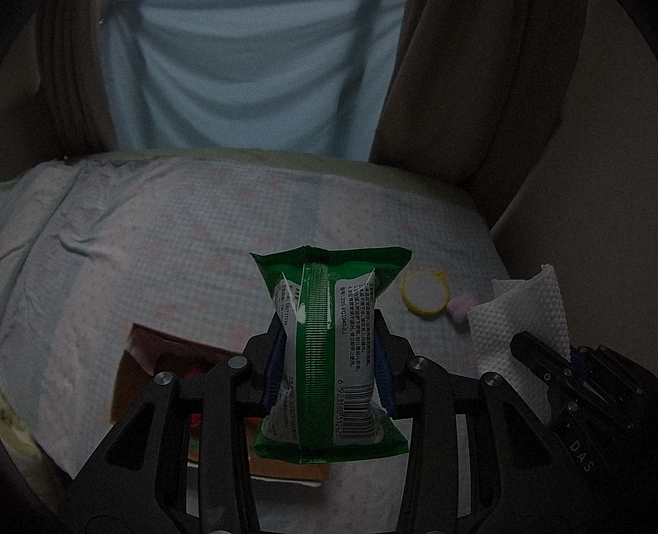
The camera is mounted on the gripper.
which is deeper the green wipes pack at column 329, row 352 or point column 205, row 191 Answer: point column 205, row 191
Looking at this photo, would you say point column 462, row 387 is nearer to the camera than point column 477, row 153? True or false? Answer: true
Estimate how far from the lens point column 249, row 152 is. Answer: about 75.7 cm
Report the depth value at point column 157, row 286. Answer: about 44.2 cm
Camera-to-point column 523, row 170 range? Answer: about 66.7 cm
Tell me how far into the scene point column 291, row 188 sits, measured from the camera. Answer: about 66.5 cm
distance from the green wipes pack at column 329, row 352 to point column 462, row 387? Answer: about 5.2 cm
